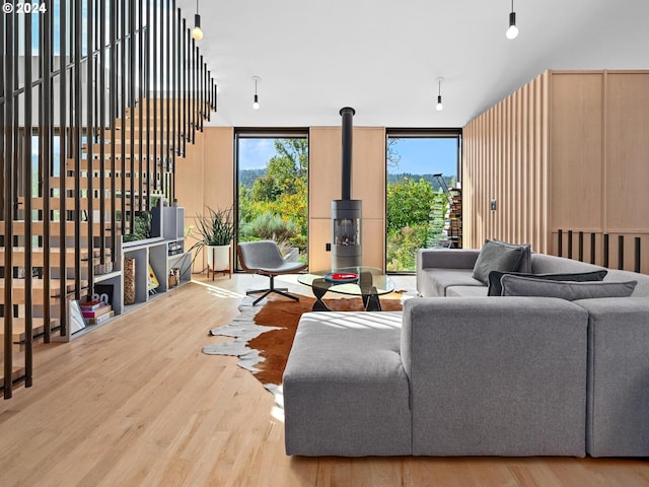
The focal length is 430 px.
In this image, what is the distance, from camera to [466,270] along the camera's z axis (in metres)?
4.80

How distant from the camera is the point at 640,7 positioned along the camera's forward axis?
394 centimetres

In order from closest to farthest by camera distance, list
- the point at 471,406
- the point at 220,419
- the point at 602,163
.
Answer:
1. the point at 471,406
2. the point at 220,419
3. the point at 602,163

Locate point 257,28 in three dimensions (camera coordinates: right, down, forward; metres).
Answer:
(-0.73, -2.31, 4.68)

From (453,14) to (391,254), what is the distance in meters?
4.00

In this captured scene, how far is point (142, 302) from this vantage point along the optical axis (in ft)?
15.6

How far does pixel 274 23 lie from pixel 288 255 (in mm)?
3704

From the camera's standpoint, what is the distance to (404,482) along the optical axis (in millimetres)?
1611

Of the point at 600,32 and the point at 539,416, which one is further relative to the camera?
the point at 600,32

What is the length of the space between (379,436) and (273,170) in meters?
6.28

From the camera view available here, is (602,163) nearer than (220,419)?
No

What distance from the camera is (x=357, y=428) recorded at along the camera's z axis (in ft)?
5.67

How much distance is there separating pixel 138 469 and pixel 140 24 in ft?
10.9

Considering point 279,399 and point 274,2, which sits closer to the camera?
point 279,399

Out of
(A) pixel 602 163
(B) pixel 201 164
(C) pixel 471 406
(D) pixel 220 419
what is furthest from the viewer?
(B) pixel 201 164

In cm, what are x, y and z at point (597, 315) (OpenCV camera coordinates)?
(107, 28, 170)

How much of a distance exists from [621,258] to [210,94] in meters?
4.83

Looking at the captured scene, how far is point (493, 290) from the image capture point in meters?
2.17

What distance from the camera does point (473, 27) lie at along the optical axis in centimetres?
459

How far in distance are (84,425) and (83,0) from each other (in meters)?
4.71

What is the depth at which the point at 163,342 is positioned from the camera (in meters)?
3.39

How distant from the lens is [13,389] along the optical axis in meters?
2.32

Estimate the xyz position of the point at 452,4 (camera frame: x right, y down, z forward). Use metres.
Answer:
(1.25, -2.32, 4.23)
